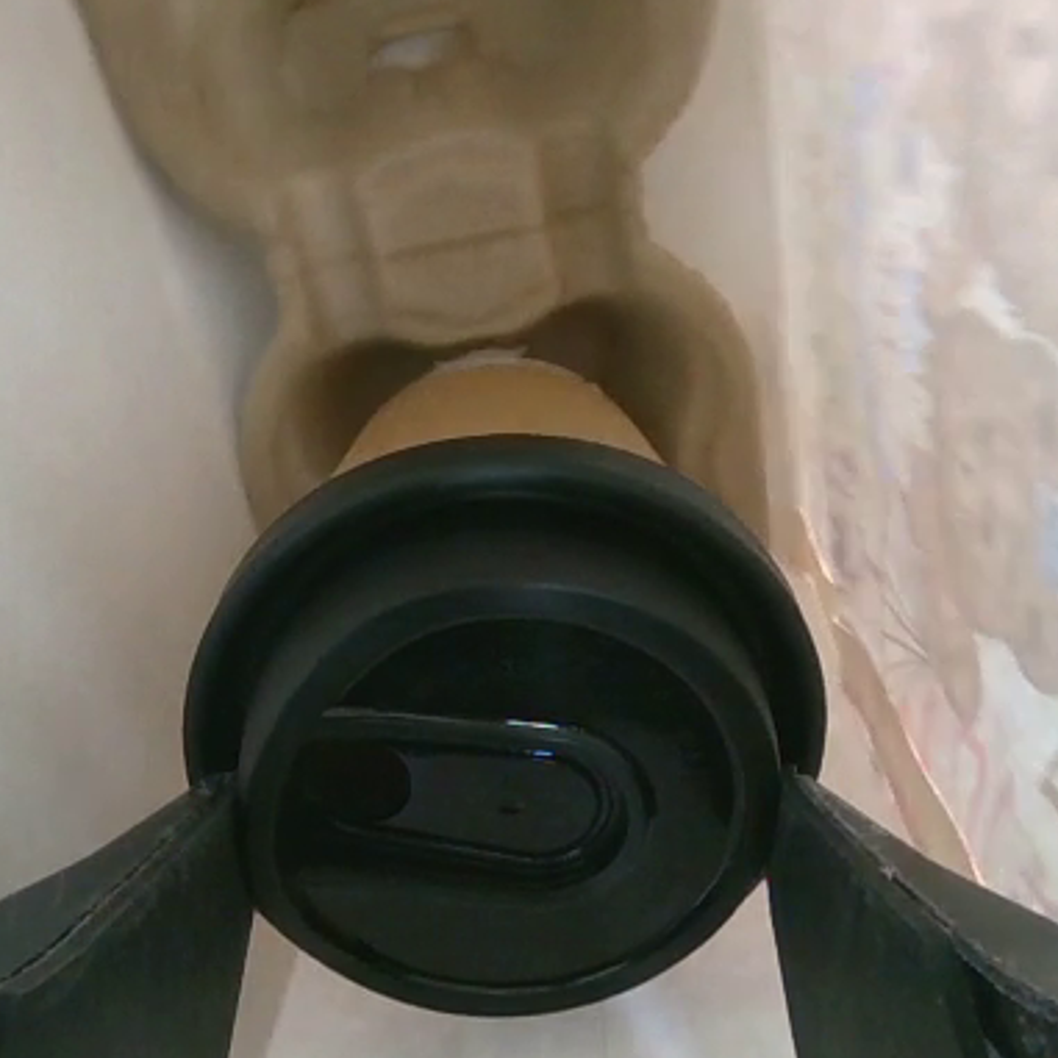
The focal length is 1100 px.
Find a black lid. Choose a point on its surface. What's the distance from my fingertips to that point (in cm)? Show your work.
Where the fingertips would meet: at (511, 787), depth ~ 14.9 cm
Black lid: at (509, 673), depth ~ 13.1 cm
Forward = object depth - fingertip depth = 13.1 - 14.9 = -1.8 cm
Right of the fingertips ~ 0.0 cm
Down from the fingertips ~ -1.6 cm
Straight-line distance = sqrt(forward**2 + right**2 + down**2) = sqrt((-1.8)**2 + 0.0**2 + (-1.6)**2) = 2.4 cm
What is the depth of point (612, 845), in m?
0.143
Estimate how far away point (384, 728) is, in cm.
13.1
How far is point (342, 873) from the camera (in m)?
0.142
